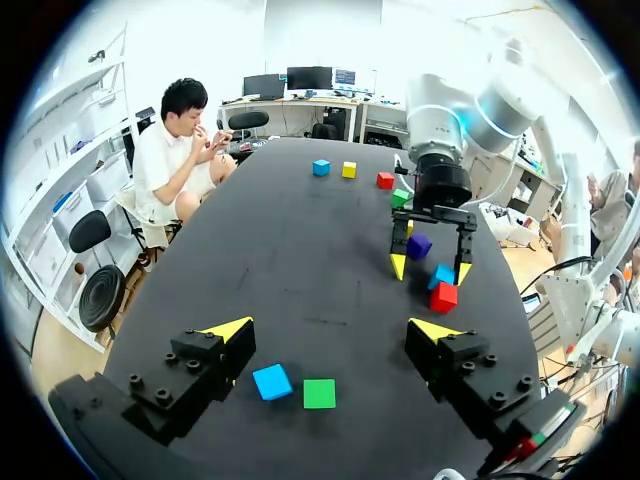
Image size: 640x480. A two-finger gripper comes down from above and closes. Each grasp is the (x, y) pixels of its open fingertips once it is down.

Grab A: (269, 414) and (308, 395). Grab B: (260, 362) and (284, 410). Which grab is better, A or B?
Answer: B

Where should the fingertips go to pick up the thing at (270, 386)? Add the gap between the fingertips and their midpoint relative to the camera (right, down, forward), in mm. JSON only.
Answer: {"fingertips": [[269, 417], [278, 351]], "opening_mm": 80, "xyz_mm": [-60, 149, 182]}

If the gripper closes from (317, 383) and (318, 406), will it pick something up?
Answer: No

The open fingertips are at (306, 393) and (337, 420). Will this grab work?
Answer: No

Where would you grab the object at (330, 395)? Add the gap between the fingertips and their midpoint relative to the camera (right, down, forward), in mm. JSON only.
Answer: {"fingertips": [[292, 416], [345, 372]], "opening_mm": 77, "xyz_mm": [-11, 157, 178]}

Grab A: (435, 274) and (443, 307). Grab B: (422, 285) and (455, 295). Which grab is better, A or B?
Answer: B

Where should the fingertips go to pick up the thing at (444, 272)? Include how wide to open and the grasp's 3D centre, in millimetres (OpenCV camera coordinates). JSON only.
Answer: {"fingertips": [[415, 279], [461, 302]], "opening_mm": 84, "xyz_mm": [162, 70, 277]}

